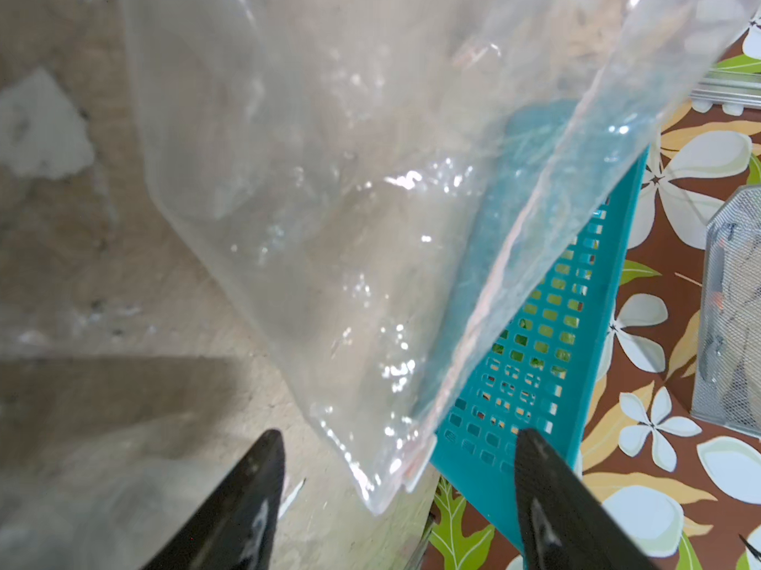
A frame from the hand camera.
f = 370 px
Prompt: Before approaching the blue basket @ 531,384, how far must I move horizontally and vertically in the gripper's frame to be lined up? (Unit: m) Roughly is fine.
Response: right 0.08 m, then down 0.10 m

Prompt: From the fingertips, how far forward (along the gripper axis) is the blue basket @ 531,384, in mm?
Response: 112 mm

